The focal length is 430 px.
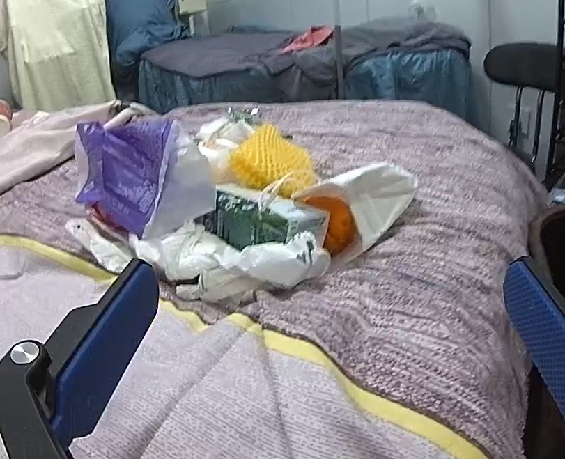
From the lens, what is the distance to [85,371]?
8.3 centimetres

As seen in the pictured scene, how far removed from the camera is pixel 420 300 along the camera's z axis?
0.772 ft

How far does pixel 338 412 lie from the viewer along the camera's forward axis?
0.168 m

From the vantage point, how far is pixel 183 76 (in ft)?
5.147

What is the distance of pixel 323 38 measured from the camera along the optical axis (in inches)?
39.92

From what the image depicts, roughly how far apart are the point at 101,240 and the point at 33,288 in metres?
0.077

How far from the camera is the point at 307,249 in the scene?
265 millimetres

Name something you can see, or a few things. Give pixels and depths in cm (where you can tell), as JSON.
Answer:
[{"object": "green carton", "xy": [261, 223], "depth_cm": 31.5}, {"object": "orange", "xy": [338, 226], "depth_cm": 33.3}, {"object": "purple plastic bag", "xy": [129, 167], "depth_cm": 31.7}, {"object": "yellow foam net", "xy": [272, 157]}]

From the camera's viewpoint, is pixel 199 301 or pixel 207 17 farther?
pixel 207 17

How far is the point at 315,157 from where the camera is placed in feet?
1.499

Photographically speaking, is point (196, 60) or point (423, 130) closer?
point (423, 130)

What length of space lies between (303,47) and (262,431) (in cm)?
101.7

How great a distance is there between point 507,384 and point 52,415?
22.9 centimetres

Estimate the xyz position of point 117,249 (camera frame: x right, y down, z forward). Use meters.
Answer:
(-0.126, 0.019, 0.314)

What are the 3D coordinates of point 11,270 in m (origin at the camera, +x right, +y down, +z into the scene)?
(-0.254, 0.051, 0.345)

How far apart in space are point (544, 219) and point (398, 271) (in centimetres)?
21.2

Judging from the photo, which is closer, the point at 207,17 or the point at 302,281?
the point at 302,281

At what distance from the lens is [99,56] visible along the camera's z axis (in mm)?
1499
